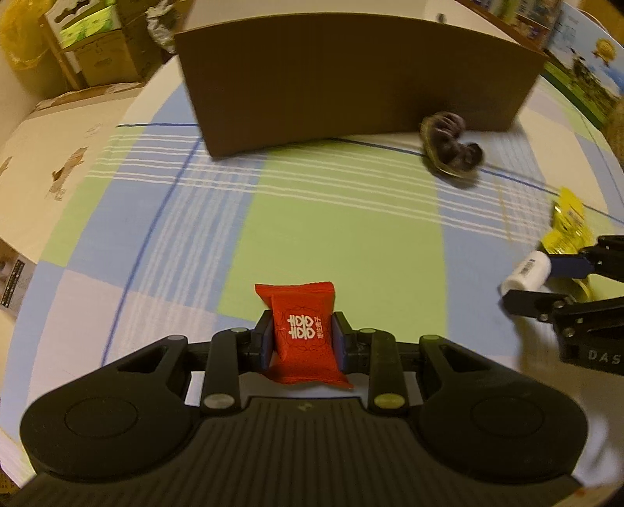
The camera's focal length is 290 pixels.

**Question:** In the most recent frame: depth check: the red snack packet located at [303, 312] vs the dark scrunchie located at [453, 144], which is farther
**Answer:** The dark scrunchie.

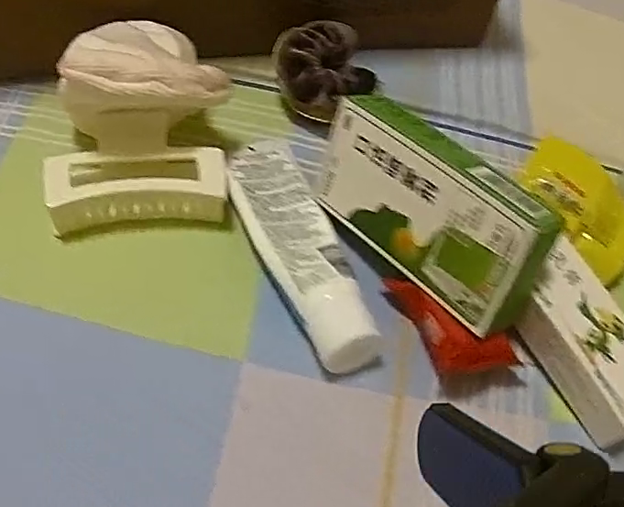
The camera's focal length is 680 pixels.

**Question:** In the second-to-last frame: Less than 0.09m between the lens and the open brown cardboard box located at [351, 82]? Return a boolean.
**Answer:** False

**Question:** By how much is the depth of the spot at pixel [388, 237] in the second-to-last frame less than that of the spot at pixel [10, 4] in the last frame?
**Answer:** 0.115m.

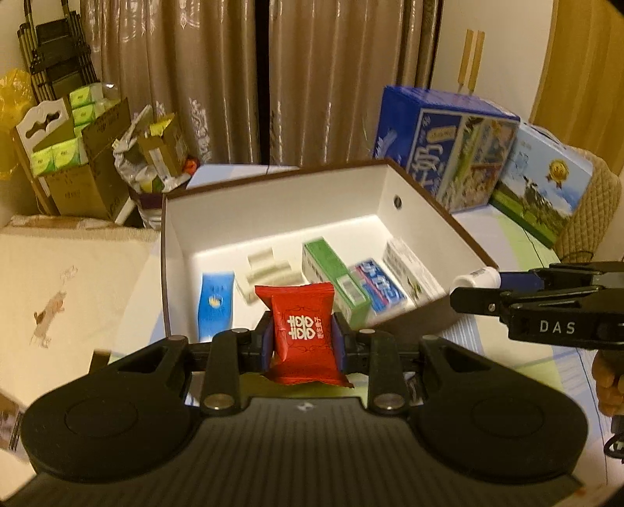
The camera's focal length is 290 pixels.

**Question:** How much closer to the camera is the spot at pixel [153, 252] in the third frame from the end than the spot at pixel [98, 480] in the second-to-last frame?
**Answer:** 0.060m.

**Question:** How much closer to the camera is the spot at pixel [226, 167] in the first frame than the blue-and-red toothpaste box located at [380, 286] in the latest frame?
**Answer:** 0.129m.

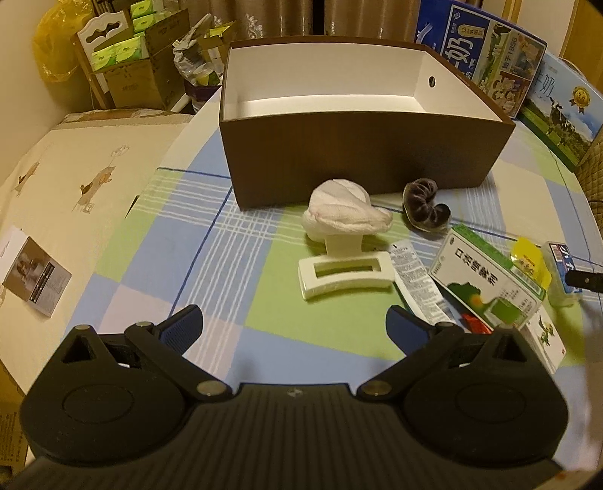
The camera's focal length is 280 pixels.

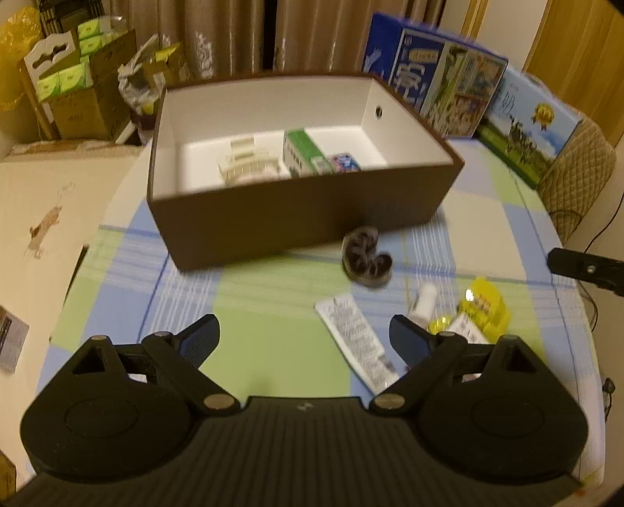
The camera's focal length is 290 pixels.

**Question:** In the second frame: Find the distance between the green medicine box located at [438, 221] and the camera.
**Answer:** Approx. 0.289m.

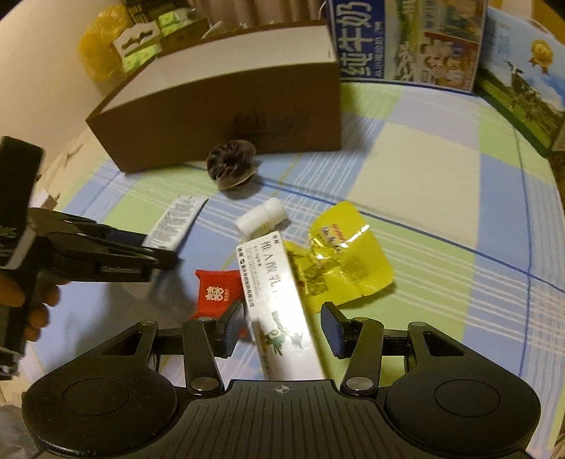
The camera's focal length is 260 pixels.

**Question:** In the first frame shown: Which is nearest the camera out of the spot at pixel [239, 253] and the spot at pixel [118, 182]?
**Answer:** The spot at pixel [239, 253].

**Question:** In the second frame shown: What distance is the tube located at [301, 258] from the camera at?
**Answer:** Approx. 0.308m.

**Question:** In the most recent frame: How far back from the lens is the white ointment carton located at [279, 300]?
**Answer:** Approx. 0.184m.

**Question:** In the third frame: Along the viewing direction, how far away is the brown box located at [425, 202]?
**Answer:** Approx. 0.380m.

